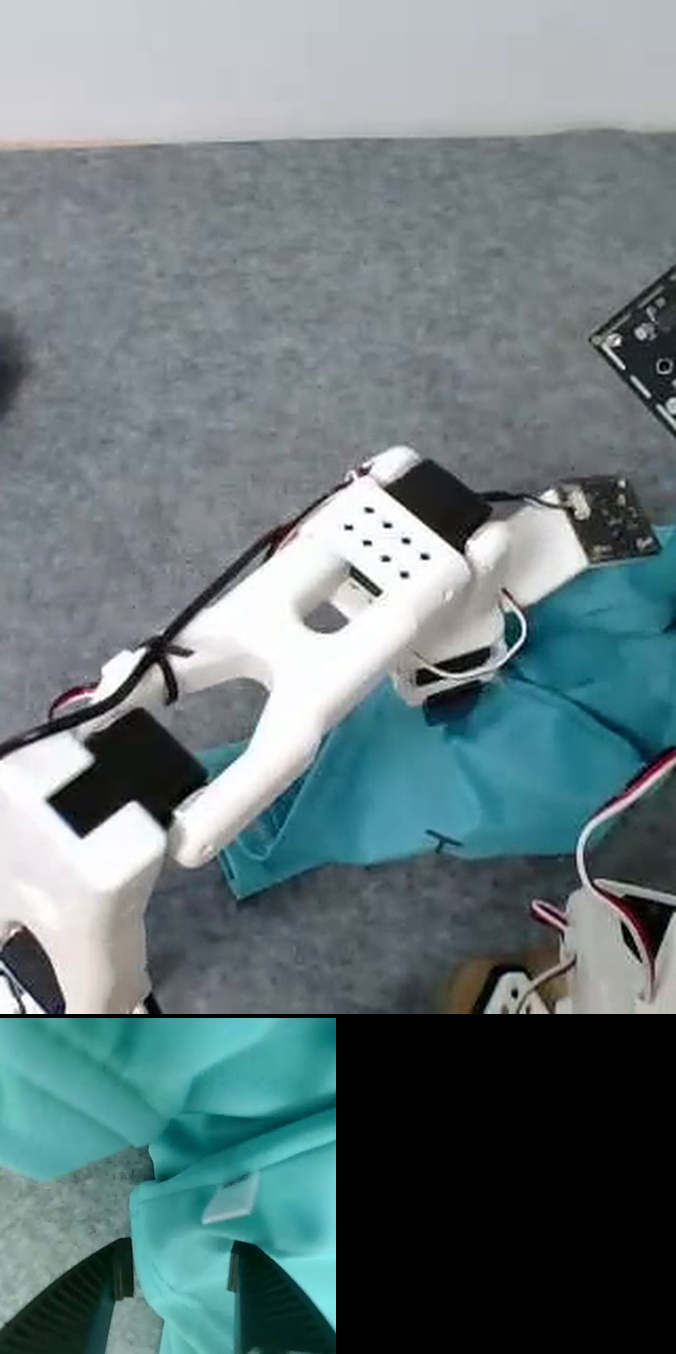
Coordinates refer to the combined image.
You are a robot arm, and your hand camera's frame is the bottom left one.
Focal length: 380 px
Operator: Give me the direct distance from the teal shirt at 291,1150 to the spot at pixel 137,1176.
Robot: Roughly 5.5 cm
Operator: Estimate how far from the lens the teal shirt at 291,1150 is.
Robot: Roughly 12.6 cm
Operator: Hey, which is nearer the camera, the spot at pixel 95,1333 or the spot at pixel 251,1160?
Robot: The spot at pixel 95,1333
Operator: How far does the camera sit from the spot at pixel 137,1176?
Robot: Roughly 14.4 cm
Operator: depth check: the spot at pixel 322,1317 vs the spot at pixel 215,1117, which is farther
Robot: The spot at pixel 215,1117
Operator: Guess how far the spot at pixel 10,1345 is from the lens.
Robot: Roughly 8.4 cm
Operator: Looking at this photo, what's the depth of the spot at pixel 145,1248?
Robot: Roughly 14.0 cm
Operator: Taking depth into account, what's the distance between the spot at pixel 215,1117 and the spot at pixel 10,1345?
Robot: Roughly 9.0 cm
